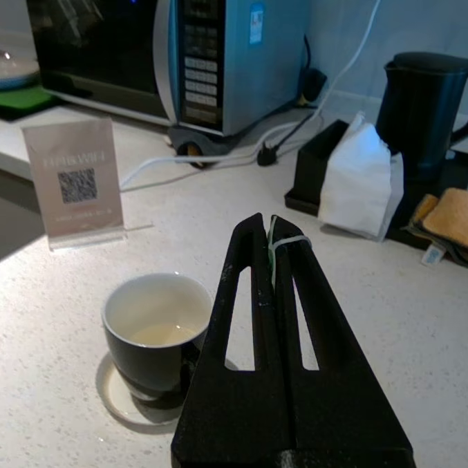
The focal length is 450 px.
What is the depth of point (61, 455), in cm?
35.6
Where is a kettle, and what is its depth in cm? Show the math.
Location: (428, 75)
Opposite edges: (421, 181), (441, 53)
Apparent span = sqrt((441 - 421)^2 + (181 - 53)^2) = 130 px
Physical span: about 19.9 cm
Distance = focal length * physical span / apparent span = 450 * 19.9 / 130 = 68.9 cm
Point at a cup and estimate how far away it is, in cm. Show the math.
Location: (158, 306)
Opposite edges: (132, 394), (168, 273)
Apparent span = sqrt((168 - 132)^2 + (394 - 273)^2) = 126 px
Physical span: about 10.6 cm
Distance = focal length * physical span / apparent span = 450 * 10.6 / 126 = 37.9 cm
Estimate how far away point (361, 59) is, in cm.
95.7
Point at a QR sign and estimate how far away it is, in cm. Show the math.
Location: (78, 185)
Opposite edges: (60, 188), (95, 183)
Apparent span = sqrt((95 - 60)^2 + (188 - 183)^2) = 35 px
Physical span: about 4.3 cm
Distance = focal length * physical span / apparent span = 450 * 4.3 / 35 = 55.3 cm
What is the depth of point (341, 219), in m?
0.609
